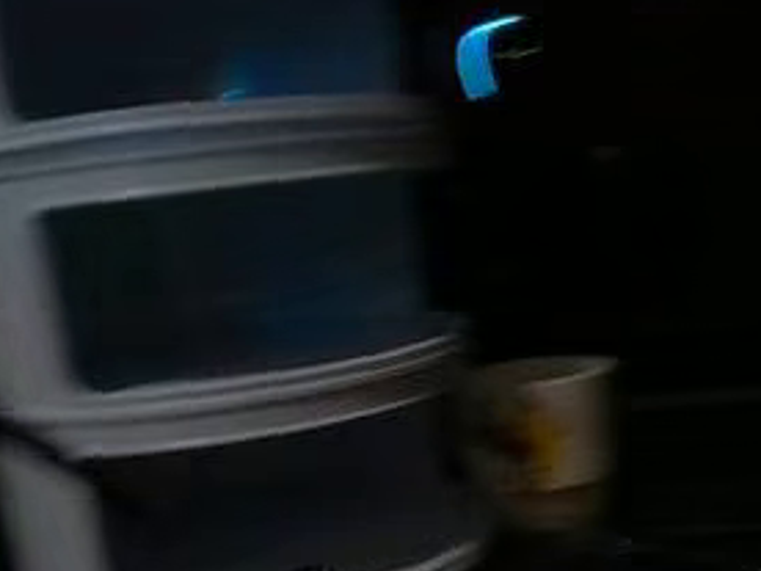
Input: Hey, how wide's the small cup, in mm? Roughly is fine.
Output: I'd estimate 77mm.
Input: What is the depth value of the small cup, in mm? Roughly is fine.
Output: Estimated at 575mm.
